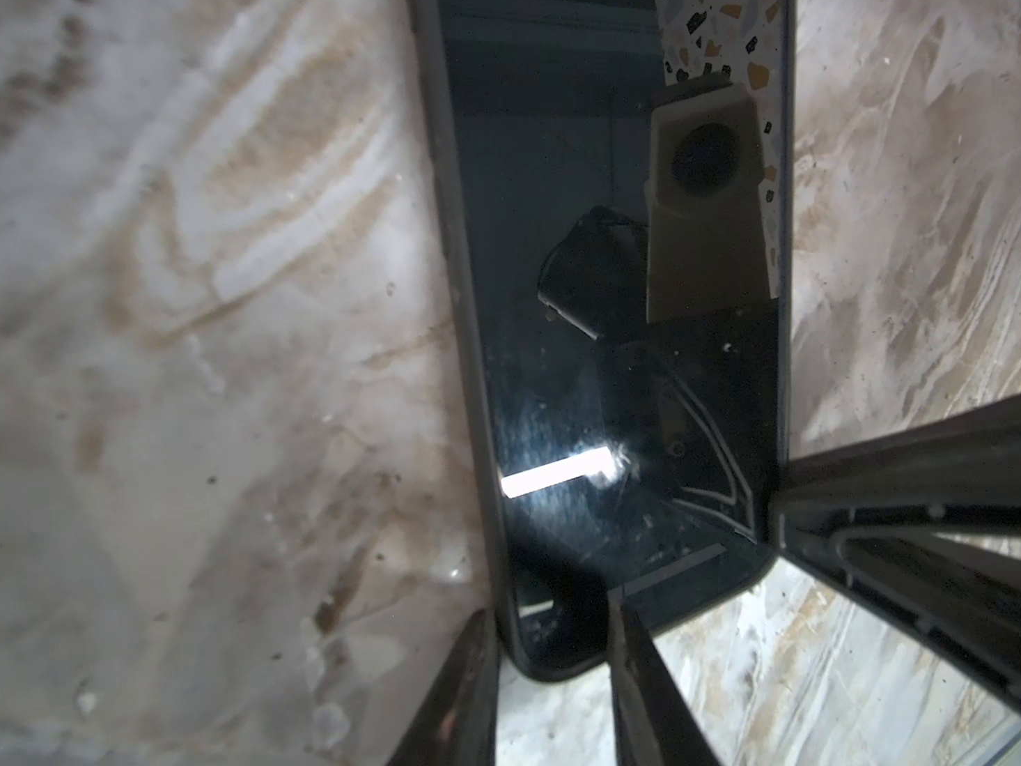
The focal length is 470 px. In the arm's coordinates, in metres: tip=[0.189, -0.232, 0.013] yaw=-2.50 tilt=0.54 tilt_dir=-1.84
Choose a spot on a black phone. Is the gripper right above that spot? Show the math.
Black phone: at (606, 79)
Spot straight below the gripper: (543, 633)
Gap right in the image ≈ 0.013 m
Gap up in the image ≈ 0.101 m
Image right, in the arm's axes = (cos(yaw), sin(yaw)) = (cos(-2.50), sin(-2.50)) = (-0.801, -0.598)
Image up, in the arm's axes = (-sin(yaw), cos(yaw)) = (0.598, -0.801)
Move = gap right * image right + gap up * image up = 0.013 * (-0.801, -0.598) + 0.101 * (0.598, -0.801) = (0.050, -0.089) m
Goal = tip + move = (0.189, -0.232) + (0.050, -0.089) = (0.239, -0.321) m
Distance to move = sqrt(0.050^2 + (-0.089)^2) = 0.102 m
Lined up (within 0.02 m)? 0.102 >= 0.02, so no
